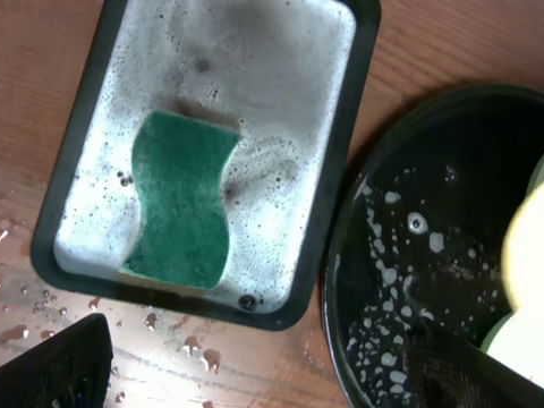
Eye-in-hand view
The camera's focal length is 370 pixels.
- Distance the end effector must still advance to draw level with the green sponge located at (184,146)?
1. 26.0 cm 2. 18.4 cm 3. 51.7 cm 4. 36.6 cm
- 2. 18.4 cm
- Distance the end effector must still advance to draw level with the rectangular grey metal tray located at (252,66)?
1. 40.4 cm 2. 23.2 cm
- 2. 23.2 cm
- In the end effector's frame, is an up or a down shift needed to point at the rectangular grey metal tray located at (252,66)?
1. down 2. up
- 2. up
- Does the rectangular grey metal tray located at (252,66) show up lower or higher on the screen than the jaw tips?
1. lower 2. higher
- 2. higher
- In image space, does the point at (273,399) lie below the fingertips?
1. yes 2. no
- 1. yes
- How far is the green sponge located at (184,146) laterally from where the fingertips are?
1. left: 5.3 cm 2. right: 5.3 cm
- 1. left: 5.3 cm
